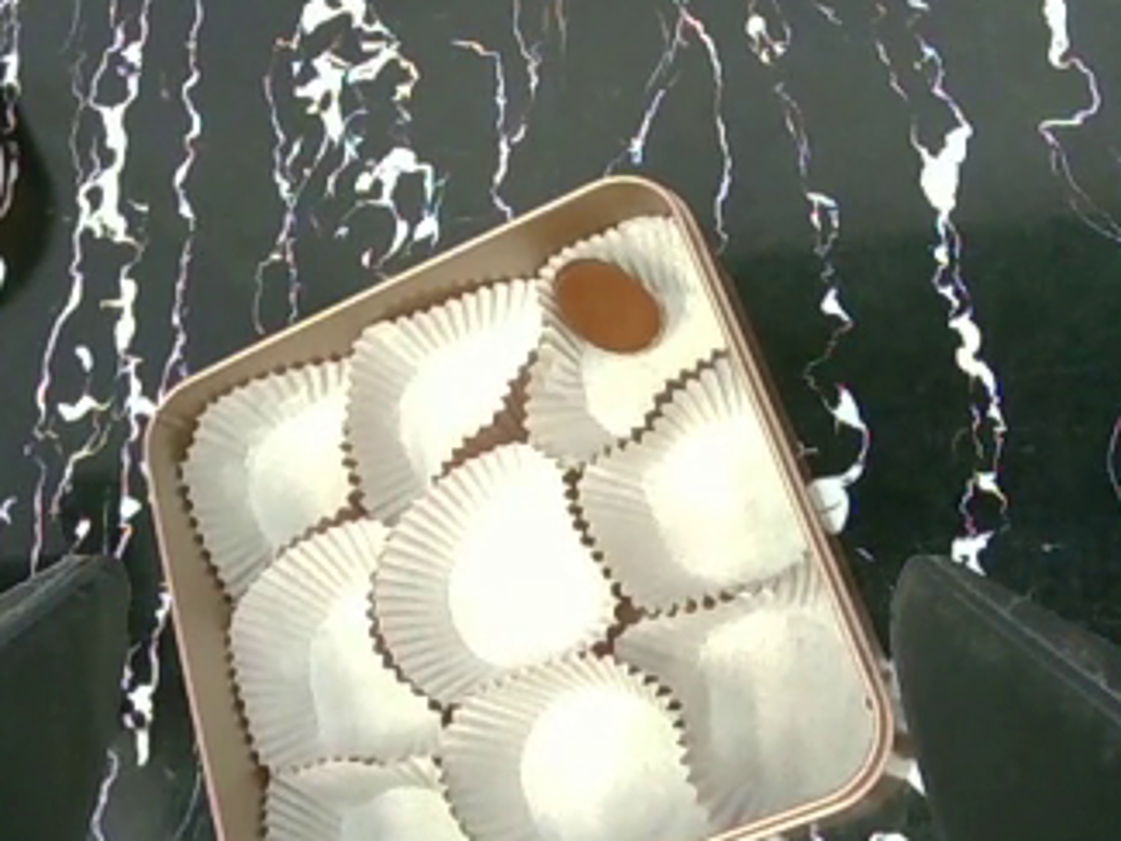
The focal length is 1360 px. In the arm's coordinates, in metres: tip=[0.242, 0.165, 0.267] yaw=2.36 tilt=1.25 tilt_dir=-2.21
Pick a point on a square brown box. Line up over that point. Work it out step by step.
Square brown box: pixel (405, 294)
Going straight down, the gripper lands at: (859, 766)
Offset right in the image ≈ -0.121 m
Offset up in the image ≈ 0.146 m
Image right, in the arm's axes = (cos(yaw), sin(yaw)) = (cos(2.36), sin(2.36)) = (-0.710, 0.704)
Image up, in the arm's axes = (-sin(yaw), cos(yaw)) = (-0.704, -0.710)
Move = offset right × image right + offset up × image up = -0.121 × (-0.710, 0.704) + 0.146 × (-0.704, -0.710) = (-0.017, -0.189) m
Target = tip + move = (0.242, 0.165) + (-0.017, -0.189) = (0.225, -0.024) m
Length of the move = √((-0.017)² + (-0.189)²) = 0.190 m
Lined up already (within 0.02 m)? 0.190 ≥ 0.02, so no
